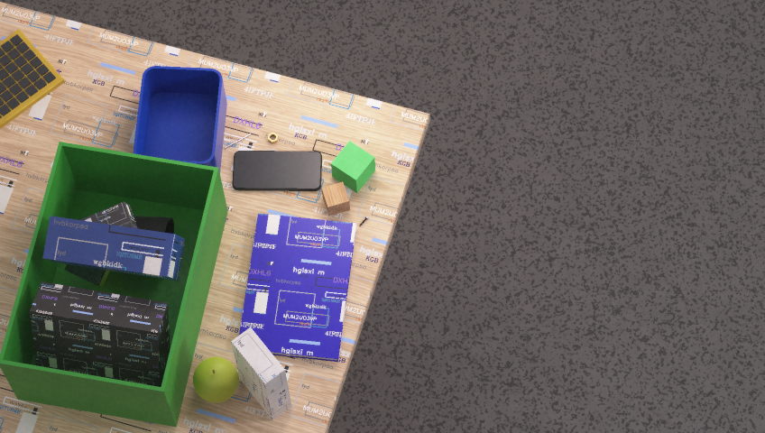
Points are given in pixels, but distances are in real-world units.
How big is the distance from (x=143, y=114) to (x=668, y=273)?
116.6cm

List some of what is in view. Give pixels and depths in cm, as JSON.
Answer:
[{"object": "box", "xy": [262, 373], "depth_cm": 315.7}]

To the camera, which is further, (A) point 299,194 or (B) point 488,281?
(B) point 488,281

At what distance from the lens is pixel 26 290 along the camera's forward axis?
10.668 feet

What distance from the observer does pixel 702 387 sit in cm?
398.1

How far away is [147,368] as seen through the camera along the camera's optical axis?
325.1cm

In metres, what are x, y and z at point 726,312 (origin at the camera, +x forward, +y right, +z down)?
(4.042, 0.666, 0.186)

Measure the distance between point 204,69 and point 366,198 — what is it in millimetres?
345

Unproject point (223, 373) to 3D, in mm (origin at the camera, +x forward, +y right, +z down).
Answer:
(3273, -249, 247)

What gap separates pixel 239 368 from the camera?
3271 mm

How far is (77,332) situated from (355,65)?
4.062 feet

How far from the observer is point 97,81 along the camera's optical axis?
11.683 ft

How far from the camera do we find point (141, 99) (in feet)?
11.302

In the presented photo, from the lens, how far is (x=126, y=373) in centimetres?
326.9

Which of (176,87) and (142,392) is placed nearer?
(142,392)

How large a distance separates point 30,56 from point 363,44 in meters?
0.927

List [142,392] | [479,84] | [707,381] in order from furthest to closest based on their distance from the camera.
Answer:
[479,84]
[707,381]
[142,392]

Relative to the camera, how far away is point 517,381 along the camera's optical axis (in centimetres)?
399.4
